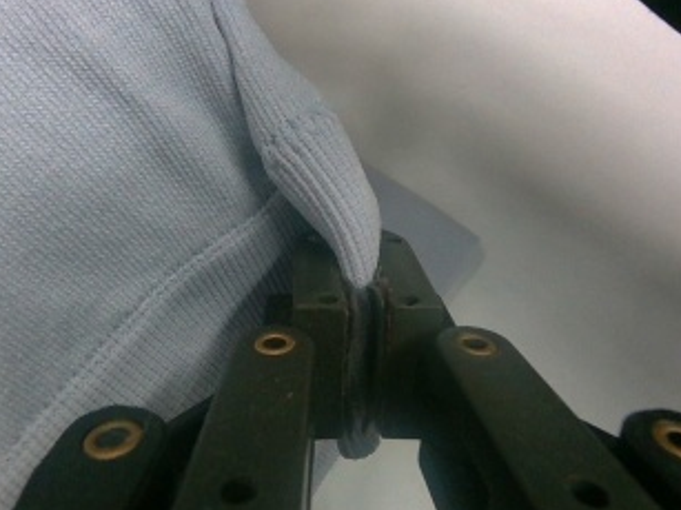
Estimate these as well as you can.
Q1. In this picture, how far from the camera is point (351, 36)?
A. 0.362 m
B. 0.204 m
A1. B

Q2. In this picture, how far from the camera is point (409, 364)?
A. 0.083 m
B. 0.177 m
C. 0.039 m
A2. A

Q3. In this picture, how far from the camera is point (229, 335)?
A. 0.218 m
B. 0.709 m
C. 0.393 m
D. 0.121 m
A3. D

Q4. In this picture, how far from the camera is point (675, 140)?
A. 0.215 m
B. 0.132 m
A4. A

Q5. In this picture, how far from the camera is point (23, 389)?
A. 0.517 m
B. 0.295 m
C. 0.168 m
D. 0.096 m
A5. D

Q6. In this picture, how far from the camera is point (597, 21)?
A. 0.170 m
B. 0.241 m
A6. B

